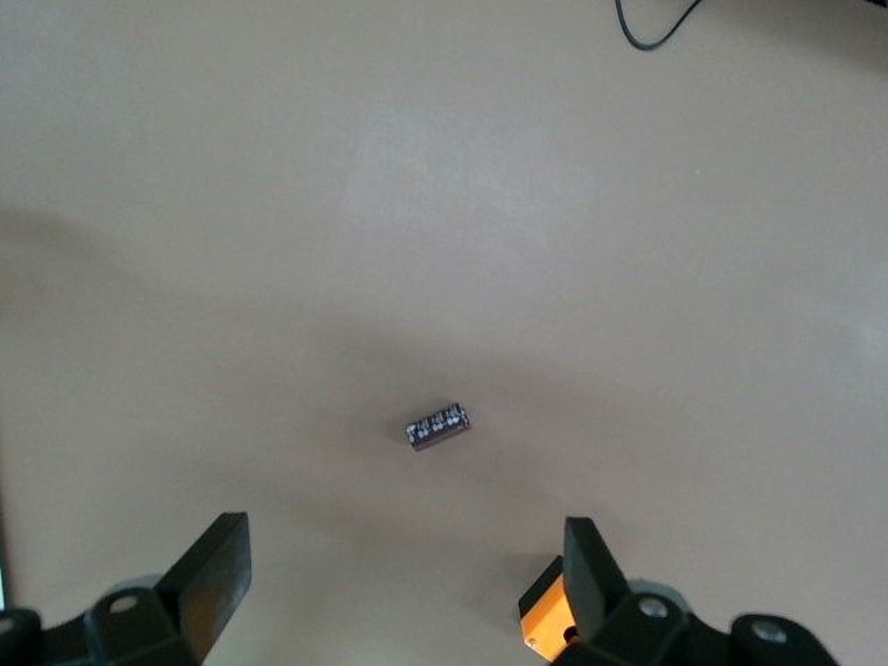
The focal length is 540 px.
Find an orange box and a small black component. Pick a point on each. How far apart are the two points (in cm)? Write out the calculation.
Orange box: pixel (543, 616), depth ~ 54.3 cm
Small black component: pixel (436, 425), depth ~ 55.2 cm
Gap across the image ~ 22.3 cm
Depth gap = 55.2 - 54.3 = 0.9 cm
Distance = sqrt(gap across the image**2 + depth gap**2) = sqrt(22.3**2 + 0.9**2) = 22.3 cm
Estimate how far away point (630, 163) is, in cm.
53.2
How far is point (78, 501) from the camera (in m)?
0.598
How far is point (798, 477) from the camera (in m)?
0.576
